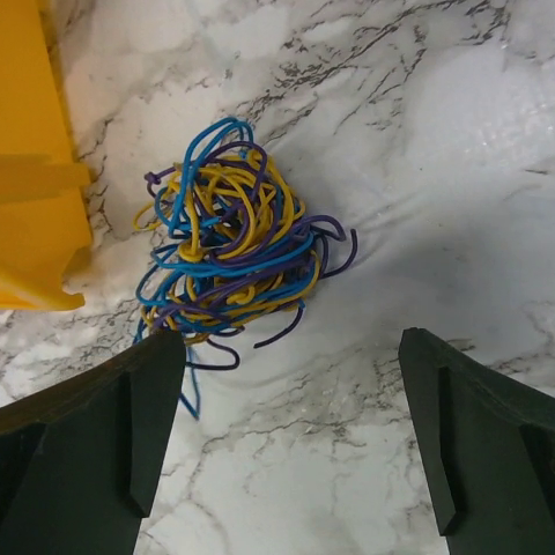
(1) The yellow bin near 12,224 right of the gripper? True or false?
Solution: False.
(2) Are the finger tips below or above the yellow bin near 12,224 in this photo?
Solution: Below.
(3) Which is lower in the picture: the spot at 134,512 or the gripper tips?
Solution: The spot at 134,512.
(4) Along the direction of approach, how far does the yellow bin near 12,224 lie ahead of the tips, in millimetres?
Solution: 42
